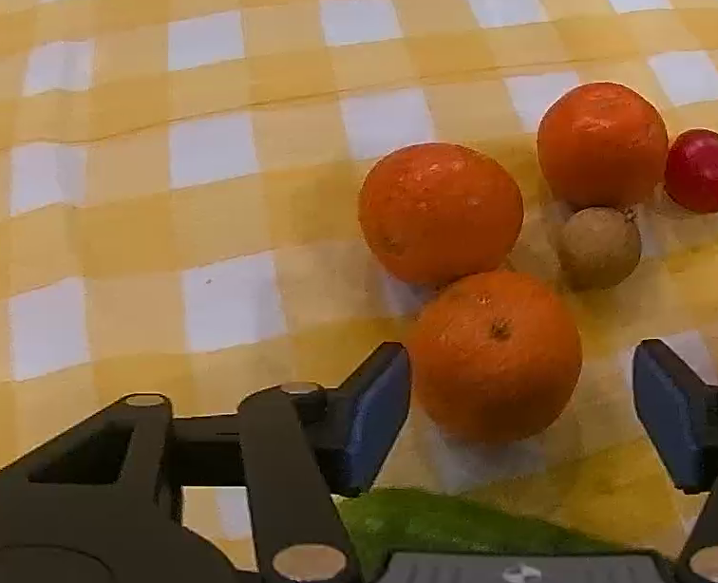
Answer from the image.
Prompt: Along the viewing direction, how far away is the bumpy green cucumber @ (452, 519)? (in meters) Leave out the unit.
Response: 0.162

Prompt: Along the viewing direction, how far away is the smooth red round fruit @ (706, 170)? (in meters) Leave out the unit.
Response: 0.220

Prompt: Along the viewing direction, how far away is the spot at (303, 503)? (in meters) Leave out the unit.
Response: 0.080

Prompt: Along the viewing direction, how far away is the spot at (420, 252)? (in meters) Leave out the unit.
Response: 0.198

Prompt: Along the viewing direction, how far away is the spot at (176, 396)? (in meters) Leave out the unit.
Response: 0.207

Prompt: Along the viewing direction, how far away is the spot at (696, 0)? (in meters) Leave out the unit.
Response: 0.282

